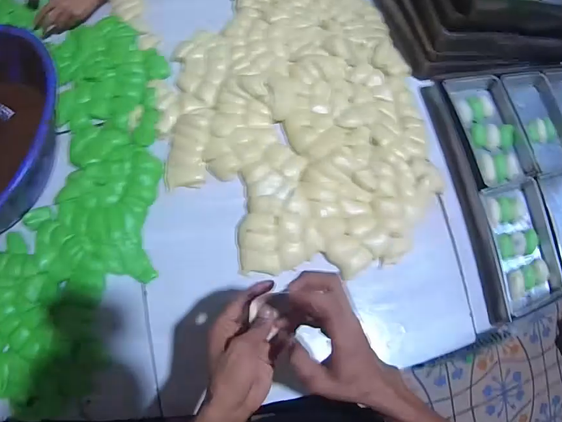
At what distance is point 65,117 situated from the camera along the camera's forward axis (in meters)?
0.629

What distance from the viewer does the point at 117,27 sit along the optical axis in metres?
0.685

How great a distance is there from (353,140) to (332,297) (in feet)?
1.236

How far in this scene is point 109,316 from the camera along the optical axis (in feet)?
1.747

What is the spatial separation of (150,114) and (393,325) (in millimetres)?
522

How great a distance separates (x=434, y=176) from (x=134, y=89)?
54.6 cm

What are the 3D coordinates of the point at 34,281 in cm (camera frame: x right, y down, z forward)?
(-37.1, 11.9, 52.5)

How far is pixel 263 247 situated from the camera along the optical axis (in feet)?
1.915

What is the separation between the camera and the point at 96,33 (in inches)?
26.91

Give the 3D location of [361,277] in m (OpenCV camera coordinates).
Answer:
(0.123, 0.101, 0.597)

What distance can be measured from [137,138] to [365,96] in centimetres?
40.4

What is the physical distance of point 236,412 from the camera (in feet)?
1.148

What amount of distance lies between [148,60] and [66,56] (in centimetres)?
19.2

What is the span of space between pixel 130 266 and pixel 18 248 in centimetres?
19.8

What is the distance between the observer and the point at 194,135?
2.041 ft

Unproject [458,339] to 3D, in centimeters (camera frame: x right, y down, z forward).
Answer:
(28.2, 20.6, 56.7)

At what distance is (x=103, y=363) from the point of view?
512 mm

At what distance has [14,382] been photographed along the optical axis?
48.1cm
